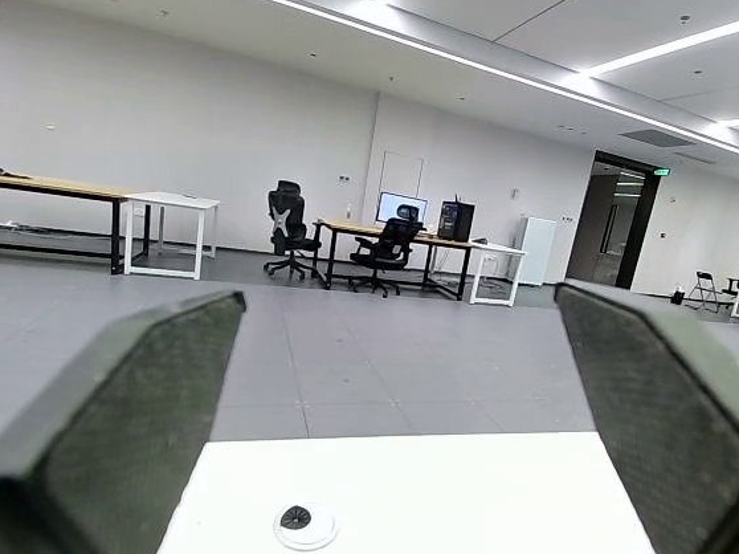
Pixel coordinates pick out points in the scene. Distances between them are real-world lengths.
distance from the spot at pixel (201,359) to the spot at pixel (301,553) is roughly 34.7 cm
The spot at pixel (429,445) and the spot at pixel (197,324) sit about 50.8 cm from each other.
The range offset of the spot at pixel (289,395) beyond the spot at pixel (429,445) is 133.7 cm.
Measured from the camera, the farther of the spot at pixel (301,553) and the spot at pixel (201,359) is the spot at pixel (301,553).
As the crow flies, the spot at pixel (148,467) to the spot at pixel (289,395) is 190.4 cm.
